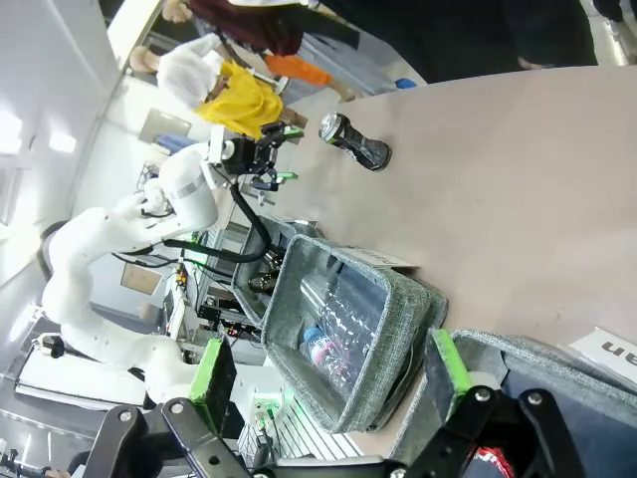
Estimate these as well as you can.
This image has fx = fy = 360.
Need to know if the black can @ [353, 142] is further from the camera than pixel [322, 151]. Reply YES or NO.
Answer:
NO
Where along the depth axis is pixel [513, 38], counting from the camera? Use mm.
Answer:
around 452 mm
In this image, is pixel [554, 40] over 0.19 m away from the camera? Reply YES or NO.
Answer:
YES
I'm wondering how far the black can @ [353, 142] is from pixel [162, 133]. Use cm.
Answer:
around 515.4 cm
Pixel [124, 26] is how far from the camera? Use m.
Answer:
around 3.693 m
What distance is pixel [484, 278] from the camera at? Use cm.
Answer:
around 40.4 cm
